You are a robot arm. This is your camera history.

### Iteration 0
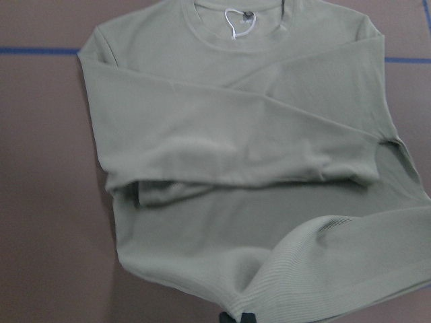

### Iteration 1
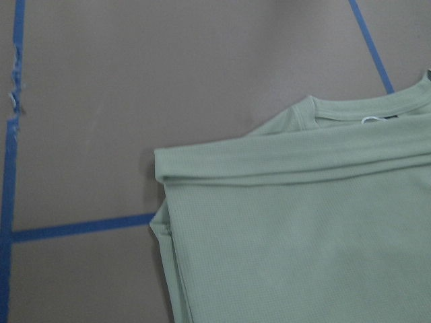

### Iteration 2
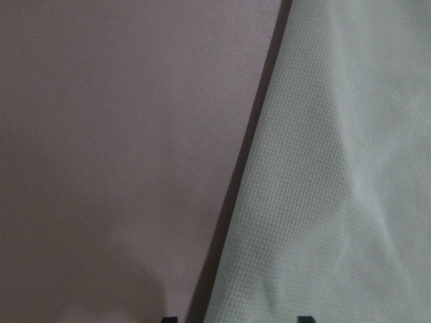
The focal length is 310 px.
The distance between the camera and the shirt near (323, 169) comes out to seven inches.
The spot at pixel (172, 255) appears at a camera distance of six inches.
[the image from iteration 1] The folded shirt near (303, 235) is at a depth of eleven inches.
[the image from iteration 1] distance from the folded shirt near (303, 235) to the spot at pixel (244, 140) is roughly four inches
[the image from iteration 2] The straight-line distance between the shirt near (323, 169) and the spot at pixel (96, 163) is five inches.
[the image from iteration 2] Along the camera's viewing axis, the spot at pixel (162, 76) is six inches out.
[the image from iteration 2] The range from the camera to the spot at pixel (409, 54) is nine inches.
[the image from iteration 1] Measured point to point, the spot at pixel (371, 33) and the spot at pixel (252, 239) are twelve inches apart.
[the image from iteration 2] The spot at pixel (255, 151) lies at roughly seven inches from the camera.
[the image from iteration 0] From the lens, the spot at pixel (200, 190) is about seventeen inches away.
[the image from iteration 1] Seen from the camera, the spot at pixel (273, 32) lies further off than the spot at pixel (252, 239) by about four inches.
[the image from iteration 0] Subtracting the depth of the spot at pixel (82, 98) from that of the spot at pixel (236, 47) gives three inches.
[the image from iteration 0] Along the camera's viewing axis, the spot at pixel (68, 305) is fifteen inches out.
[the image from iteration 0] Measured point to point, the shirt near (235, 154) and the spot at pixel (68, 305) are twelve inches apart.
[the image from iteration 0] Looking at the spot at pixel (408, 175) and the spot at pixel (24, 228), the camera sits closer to the spot at pixel (24, 228).
